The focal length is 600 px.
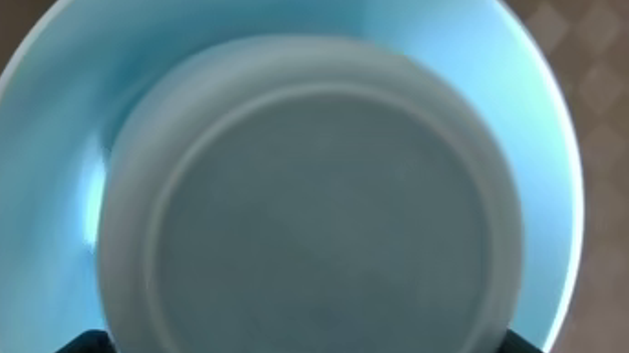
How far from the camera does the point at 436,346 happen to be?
0.083 meters

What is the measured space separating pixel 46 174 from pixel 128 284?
0.058 meters

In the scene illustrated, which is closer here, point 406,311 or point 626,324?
point 406,311

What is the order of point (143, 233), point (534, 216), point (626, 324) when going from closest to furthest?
point (143, 233), point (534, 216), point (626, 324)

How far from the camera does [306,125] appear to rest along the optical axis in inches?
3.06

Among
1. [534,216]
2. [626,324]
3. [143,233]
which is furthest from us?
[626,324]

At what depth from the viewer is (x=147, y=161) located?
7.7cm

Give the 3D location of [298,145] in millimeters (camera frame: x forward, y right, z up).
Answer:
(78, -2, 4)

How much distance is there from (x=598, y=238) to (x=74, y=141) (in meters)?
0.149

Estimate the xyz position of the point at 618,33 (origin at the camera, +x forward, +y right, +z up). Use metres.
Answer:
(0.175, 0.089, 0.042)

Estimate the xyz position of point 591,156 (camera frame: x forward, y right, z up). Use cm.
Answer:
(17.7, 8.1, 0.6)

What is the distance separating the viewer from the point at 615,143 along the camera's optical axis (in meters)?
0.179

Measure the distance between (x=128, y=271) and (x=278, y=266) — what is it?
2.0 cm

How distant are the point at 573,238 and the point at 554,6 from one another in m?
0.077

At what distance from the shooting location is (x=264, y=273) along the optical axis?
0.259 feet

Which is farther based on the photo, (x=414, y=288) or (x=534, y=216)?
(x=534, y=216)

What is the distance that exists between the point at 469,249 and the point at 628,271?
0.416 feet

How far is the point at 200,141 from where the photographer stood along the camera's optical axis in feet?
0.250

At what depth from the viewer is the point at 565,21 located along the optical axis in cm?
17.1

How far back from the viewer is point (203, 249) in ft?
0.254

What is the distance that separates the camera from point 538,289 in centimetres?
12.8

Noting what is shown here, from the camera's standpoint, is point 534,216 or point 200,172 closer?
point 200,172

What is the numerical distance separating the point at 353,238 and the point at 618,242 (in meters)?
0.133
